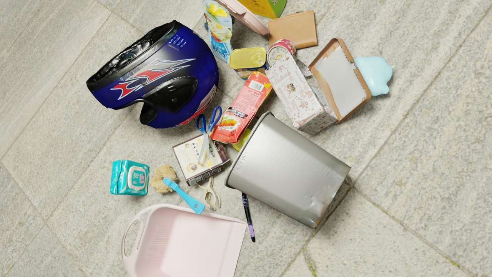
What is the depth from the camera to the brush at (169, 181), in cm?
92.1
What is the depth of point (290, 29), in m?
0.958
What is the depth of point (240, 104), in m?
0.882
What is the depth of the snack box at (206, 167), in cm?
94.5
